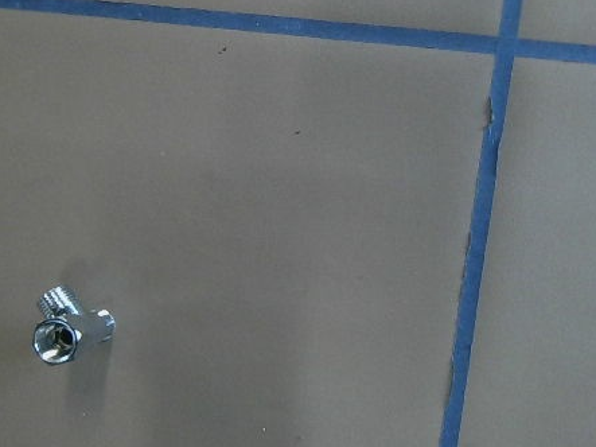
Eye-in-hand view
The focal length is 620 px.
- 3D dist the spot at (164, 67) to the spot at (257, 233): 112 millimetres
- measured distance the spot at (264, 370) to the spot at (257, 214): 92 millimetres
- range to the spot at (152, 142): 371 millimetres
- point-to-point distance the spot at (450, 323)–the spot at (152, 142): 204 millimetres
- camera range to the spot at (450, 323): 357 millimetres
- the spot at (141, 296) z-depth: 370 millimetres
